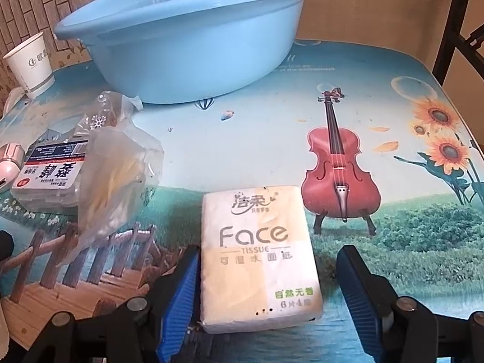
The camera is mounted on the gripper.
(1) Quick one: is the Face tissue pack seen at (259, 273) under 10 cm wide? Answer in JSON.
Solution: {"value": true}
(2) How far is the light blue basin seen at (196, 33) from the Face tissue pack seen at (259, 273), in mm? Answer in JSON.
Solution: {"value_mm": 144}
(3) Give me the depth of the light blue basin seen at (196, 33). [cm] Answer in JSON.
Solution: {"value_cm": 15.2}
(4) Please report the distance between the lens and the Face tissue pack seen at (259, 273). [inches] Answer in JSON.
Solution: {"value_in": 4.1}
